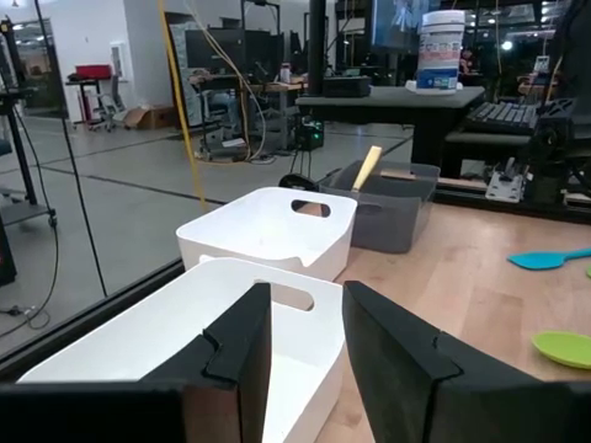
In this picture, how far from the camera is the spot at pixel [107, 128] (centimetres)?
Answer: 618.9 cm
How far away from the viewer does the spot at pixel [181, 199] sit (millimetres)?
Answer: 3389 mm
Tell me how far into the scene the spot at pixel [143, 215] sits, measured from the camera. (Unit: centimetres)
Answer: 304.1 cm
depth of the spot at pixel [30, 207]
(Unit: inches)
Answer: 111.3 in
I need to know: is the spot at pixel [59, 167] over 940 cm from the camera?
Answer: no
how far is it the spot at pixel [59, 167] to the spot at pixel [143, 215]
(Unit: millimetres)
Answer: 1809 mm
